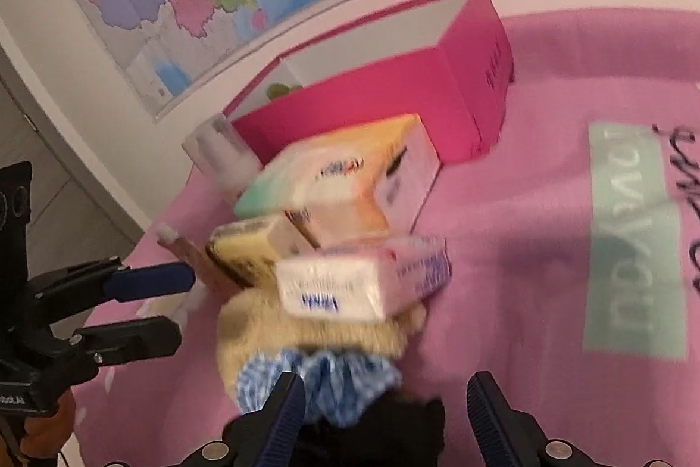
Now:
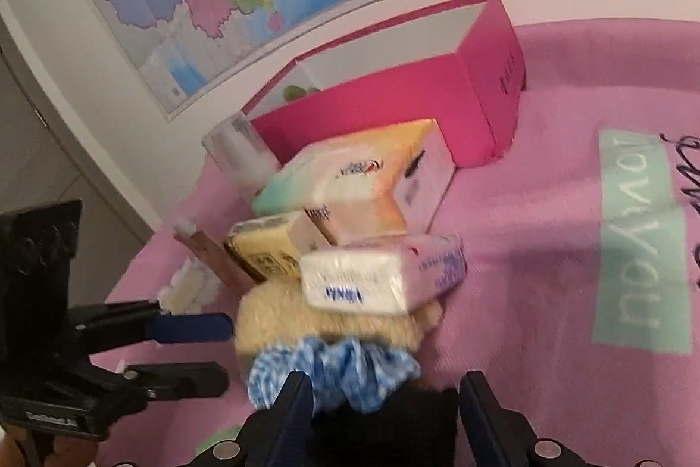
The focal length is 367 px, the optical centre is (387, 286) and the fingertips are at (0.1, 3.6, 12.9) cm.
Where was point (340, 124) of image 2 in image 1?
[322, 121]
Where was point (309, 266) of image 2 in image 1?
[285, 273]
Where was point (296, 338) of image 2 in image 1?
[277, 348]
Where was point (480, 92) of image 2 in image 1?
[464, 86]
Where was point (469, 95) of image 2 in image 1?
[452, 89]
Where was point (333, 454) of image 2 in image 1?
[310, 464]
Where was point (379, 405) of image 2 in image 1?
[356, 420]
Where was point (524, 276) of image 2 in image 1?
[512, 278]
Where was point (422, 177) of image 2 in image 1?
[404, 176]
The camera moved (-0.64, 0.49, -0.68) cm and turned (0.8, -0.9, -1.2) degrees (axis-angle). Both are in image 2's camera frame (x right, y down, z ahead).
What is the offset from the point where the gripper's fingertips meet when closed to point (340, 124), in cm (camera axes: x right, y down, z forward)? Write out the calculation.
Match in image 1: (322, 121)
Lens distortion: too large to triangulate
Depth by eye: about 27.2 cm
Right of the camera: about -3.8 cm
Down from the camera: about -13.0 cm
From the fingertips = (right, down, depth) - fingertips = (-3.8, -13.0, 27.2) - (0.1, 3.6, 12.9) = (-3.9, -16.6, 14.3) cm
Between the fingers? no
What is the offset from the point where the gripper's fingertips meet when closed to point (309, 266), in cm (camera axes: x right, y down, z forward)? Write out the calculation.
Match in image 1: (285, 273)
Lens distortion: small
Corrected for the turn = (285, 273) rotated by (-0.8, 0.9, 1.2) degrees = (291, 276)
Disparity in x = 291 - 309 = -18 px
Pixels from centre = 291 - 387 = -96 px
Depth = (focal length * move right - pixels from centre * move ahead) / disparity = (367 * (-0.64) - (-96) * (-0.68)) / (-18) = (-234.88 - 65.28) / (-18) = -300.16 / (-18) = 16.7 cm
Right of the camera = (x - centre x) * depth / focal length = (309 - 387) * 16.7 / 367 = -3.5 cm
Down from the camera = (y - centre y) * depth / focal length = (266 - 286) * 16.7 / 367 = -0.9 cm
From the fingertips = (right, down, depth) - fingertips = (-3.5, -0.9, 16.7) - (0.1, 3.6, 12.9) = (-3.6, -4.5, 3.8) cm
Between the fingers? no
